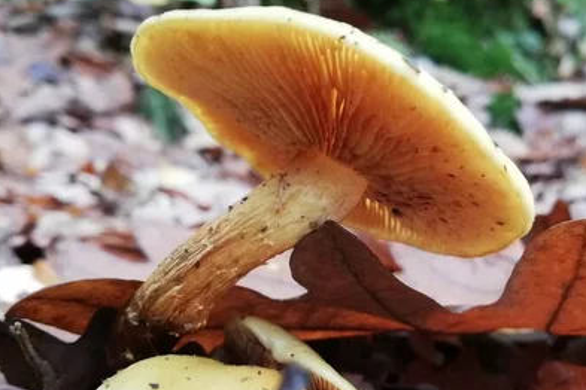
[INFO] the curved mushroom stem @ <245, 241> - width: 1 cm.
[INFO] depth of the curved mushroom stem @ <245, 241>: 17 cm.
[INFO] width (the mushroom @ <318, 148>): 6 cm.
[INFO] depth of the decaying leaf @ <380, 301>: 17 cm.
